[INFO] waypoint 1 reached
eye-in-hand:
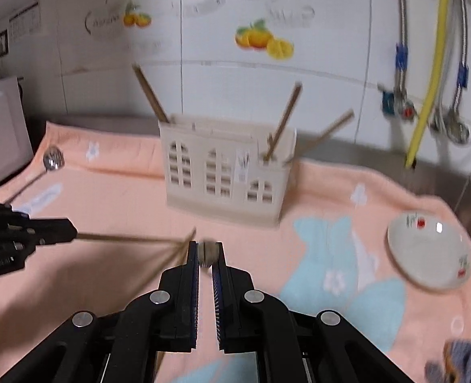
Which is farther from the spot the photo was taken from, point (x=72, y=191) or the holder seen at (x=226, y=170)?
point (x=72, y=191)
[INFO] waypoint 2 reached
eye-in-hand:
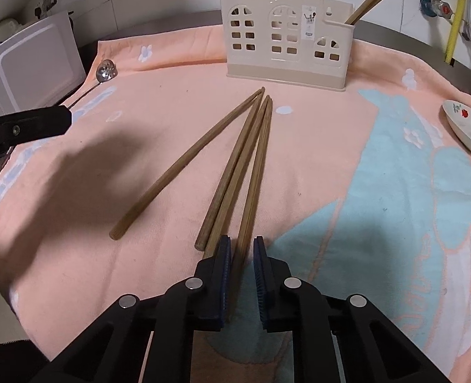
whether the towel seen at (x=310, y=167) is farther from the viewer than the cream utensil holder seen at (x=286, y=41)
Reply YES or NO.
NO
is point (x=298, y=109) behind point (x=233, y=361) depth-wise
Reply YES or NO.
YES
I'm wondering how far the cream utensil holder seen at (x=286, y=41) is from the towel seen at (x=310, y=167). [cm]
20.0 cm
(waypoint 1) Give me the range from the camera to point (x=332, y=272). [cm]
30.9 cm
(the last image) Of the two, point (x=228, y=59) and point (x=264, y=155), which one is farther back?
point (x=228, y=59)
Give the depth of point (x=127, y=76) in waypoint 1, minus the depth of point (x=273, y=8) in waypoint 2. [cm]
22.6 cm
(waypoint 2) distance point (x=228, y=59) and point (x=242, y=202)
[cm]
26.1 cm
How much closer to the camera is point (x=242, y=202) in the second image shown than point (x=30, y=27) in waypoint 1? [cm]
22.3 cm
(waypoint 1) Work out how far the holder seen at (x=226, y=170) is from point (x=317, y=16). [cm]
29.8 cm
